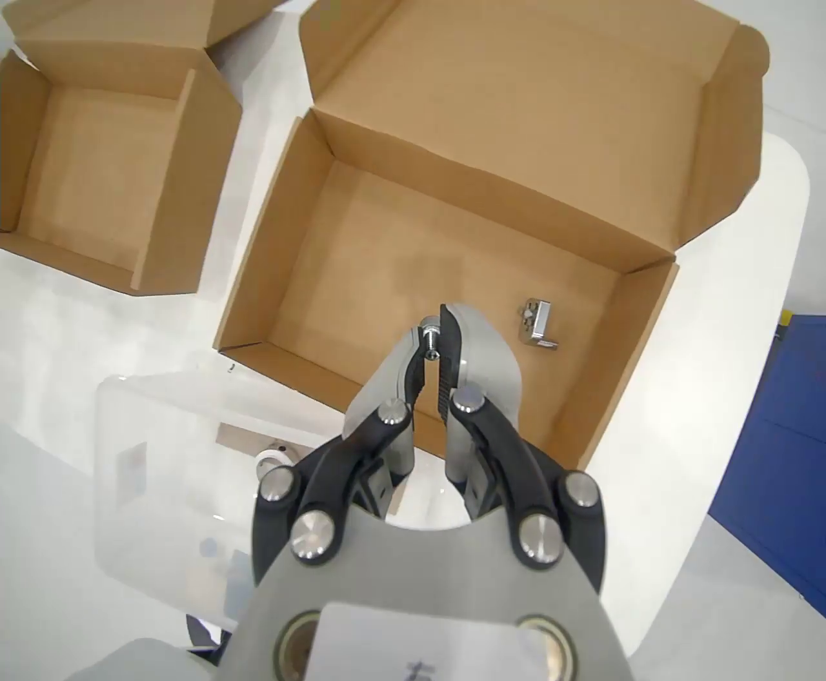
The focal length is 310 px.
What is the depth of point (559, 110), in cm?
24.4
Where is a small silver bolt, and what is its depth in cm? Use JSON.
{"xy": [428, 335], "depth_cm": 12.5}
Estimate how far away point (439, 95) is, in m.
0.241
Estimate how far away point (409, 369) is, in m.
0.107
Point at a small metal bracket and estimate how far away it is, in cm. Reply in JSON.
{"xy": [537, 325], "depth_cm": 27.4}
